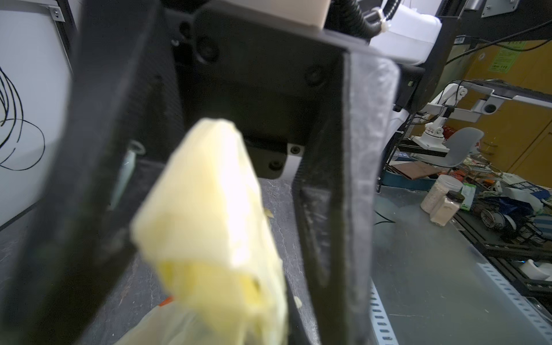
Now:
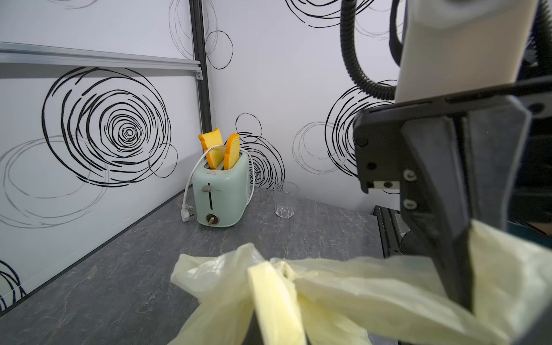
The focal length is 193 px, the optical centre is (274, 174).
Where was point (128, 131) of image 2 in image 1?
out of view
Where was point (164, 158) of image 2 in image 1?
[18, 141]
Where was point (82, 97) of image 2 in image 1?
out of view
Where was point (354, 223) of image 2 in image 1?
[281, 192]
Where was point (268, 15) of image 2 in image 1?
out of view
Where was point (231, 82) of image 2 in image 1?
hidden
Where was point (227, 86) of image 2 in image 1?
hidden
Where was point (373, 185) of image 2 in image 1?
moved
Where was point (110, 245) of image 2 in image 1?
out of view
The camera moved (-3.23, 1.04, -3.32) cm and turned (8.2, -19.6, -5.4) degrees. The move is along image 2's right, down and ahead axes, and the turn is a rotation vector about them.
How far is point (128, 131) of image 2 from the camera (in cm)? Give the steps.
Same point in image 1: out of view, so can't triangulate
Depth ≈ 56.9 cm
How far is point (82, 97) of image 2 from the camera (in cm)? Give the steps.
Same point in image 1: out of view, so can't triangulate
Depth ≈ 45.4 cm
